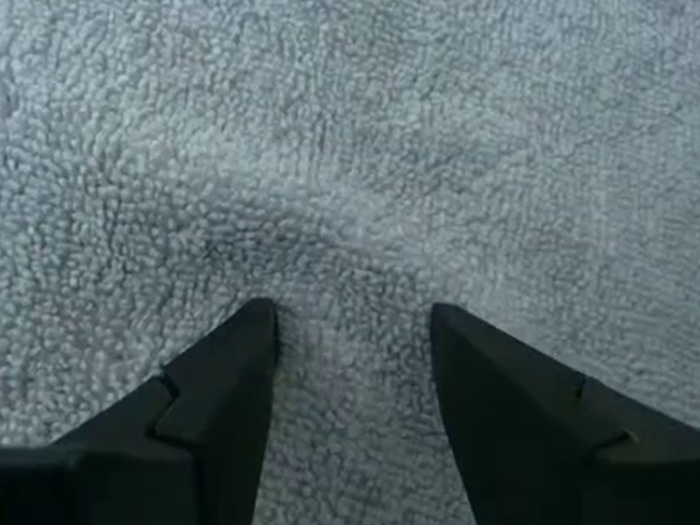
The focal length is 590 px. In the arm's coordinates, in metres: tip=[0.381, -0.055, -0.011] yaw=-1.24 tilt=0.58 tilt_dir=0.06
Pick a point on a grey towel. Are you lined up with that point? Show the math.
Grey towel: pixel (352, 105)
Going straight down, the gripper lands at: (350, 328)
Offset right in the image ≈ 0.002 m
Offset up in the image ≈ 0.045 m
Image right, in the arm's axes = (cos(yaw), sin(yaw)) = (cos(-1.24), sin(-1.24)) = (0.325, -0.946)
Image up, in the arm's axes = (-sin(yaw), cos(yaw)) = (0.946, 0.325)
Move = offset right · image right + offset up · image up = 0.002 · (0.325, -0.946) + 0.045 · (0.946, 0.325) = (0.043, 0.013) m
Target = tip + move = (0.381, -0.055) + (0.043, 0.013) = (0.424, -0.042) m
Length of the move = √(0.043² + 0.013²) = 0.045 m
Lined up (within 0.02 m)? 0.045 ≥ 0.02, so no
